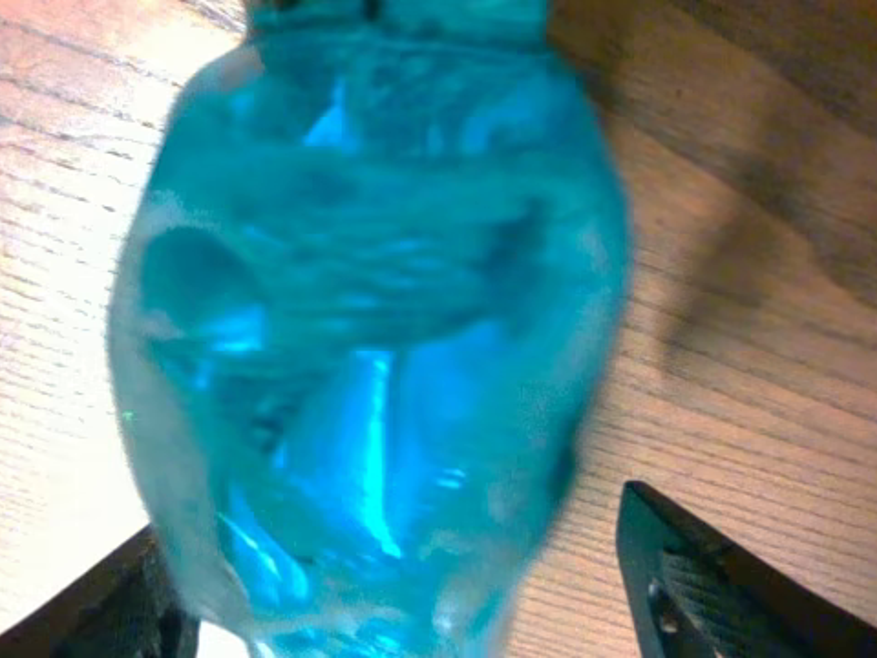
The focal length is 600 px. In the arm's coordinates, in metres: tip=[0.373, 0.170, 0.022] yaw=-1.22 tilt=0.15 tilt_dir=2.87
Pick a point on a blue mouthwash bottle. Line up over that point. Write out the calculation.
Blue mouthwash bottle: at (373, 273)
Spot straight below the gripper: (408, 416)
Gap right in the image: about -0.003 m
Gap up in the image: about 0.047 m
Image right, in the arm's axes = (cos(yaw), sin(yaw)) = (cos(-1.22), sin(-1.22)) = (0.344, -0.939)
Image up, in the arm's axes = (-sin(yaw), cos(yaw)) = (0.939, 0.344)
Move = gap right * image right + gap up * image up = -0.003 * (0.344, -0.939) + 0.047 * (0.939, 0.344) = (0.043, 0.019) m
Target = tip + move = (0.373, 0.170) + (0.043, 0.019) = (0.416, 0.189) m
Length of the move = sqrt(0.043^2 + 0.019^2) = 0.047 m
Lined up before the move (within 0.02 m)? 0.047 >= 0.02, so no
